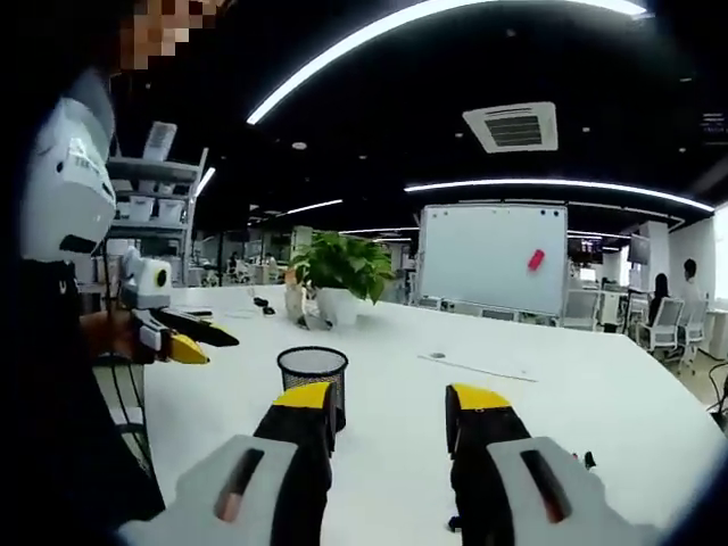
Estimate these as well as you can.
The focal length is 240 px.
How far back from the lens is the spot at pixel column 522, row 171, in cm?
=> 330.2 centimeters
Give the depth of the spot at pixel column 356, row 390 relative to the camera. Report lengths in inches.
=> 15.2 inches
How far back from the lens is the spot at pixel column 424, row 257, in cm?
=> 157.7 centimeters
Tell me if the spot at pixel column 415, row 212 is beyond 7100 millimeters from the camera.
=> no
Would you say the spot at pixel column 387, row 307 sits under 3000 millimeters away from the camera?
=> yes
